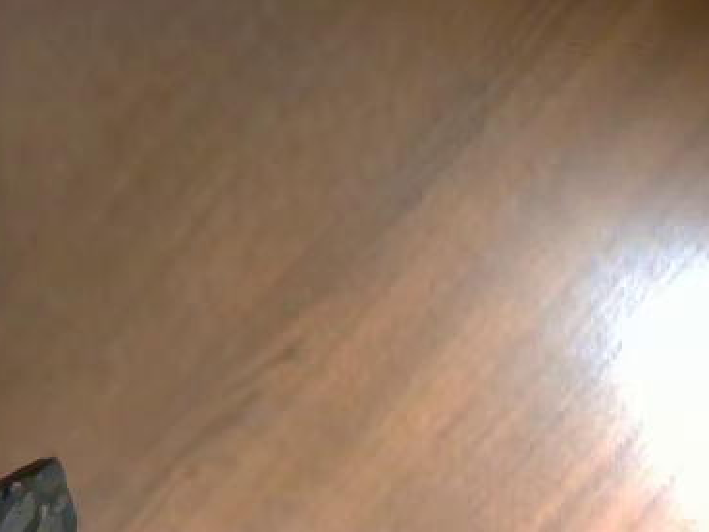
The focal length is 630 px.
The surface at x=438, y=390 lies at roughly 14.8 in from the camera.
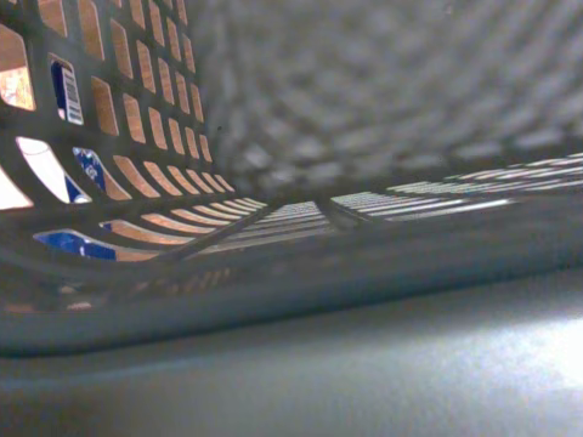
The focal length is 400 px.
The surface at x=406, y=73 lies at roughly 11.0 in from the camera.
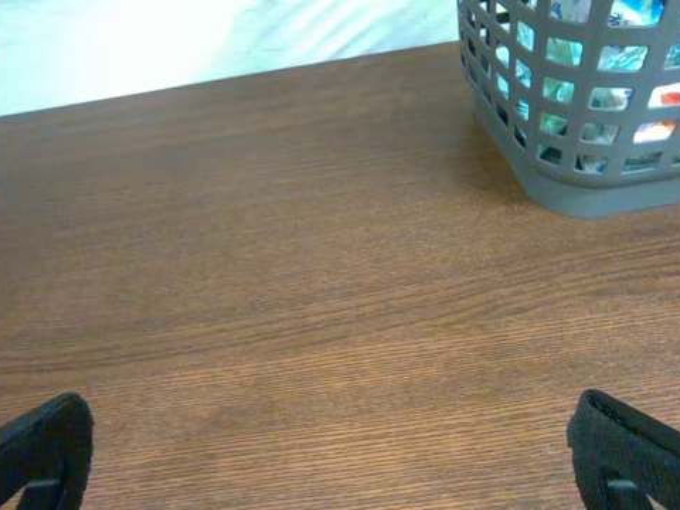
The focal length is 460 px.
The surface at x=55, y=65 lies at roughly 22.1 in from the camera.
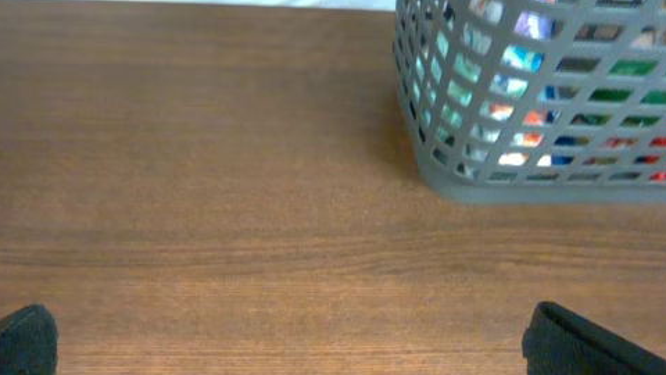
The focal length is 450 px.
The surface at x=539, y=109 lies at roughly 12.2 in from the camera.
